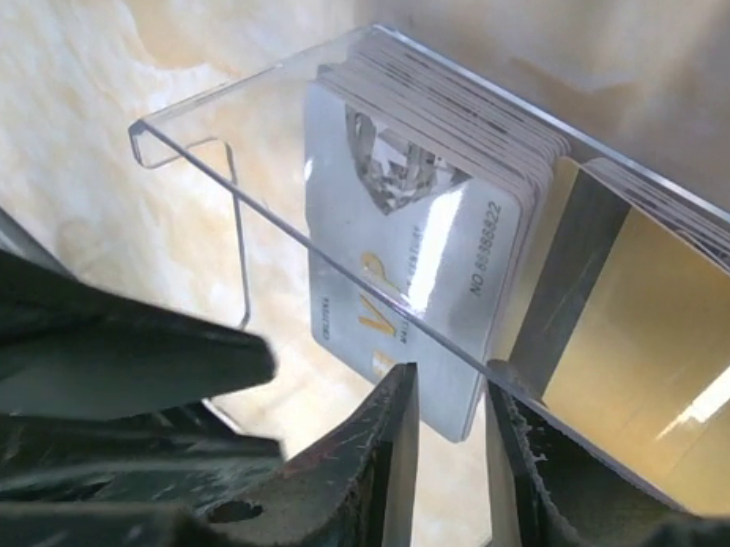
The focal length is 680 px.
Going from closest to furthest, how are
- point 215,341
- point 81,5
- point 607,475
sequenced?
1. point 607,475
2. point 215,341
3. point 81,5

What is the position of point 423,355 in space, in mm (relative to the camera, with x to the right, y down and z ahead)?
(15, 20, 166)

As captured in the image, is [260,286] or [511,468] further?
[260,286]

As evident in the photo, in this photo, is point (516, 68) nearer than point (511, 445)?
No

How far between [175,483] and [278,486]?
69mm

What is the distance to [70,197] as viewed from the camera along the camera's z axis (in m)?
0.379

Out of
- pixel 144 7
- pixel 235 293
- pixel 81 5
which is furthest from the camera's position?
pixel 235 293

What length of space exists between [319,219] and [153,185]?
0.157 meters

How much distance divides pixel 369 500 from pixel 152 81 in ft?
0.675

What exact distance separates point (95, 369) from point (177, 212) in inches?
5.73

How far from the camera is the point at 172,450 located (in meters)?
0.139

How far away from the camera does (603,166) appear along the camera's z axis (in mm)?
131

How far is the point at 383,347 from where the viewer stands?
175mm

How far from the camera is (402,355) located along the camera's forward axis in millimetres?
171

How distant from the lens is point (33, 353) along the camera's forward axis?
0.501ft

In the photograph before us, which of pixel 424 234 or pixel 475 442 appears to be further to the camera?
pixel 475 442

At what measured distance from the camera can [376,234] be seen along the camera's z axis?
149 mm

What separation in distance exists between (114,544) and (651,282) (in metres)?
0.116

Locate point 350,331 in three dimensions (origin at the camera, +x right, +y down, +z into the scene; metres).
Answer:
(-0.003, 0.015, 0.181)

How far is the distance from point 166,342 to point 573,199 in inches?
3.67

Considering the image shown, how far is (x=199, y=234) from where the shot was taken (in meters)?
0.294

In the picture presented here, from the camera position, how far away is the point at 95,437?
133 millimetres

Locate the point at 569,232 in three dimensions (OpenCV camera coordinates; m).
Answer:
(0.041, -0.008, 0.133)
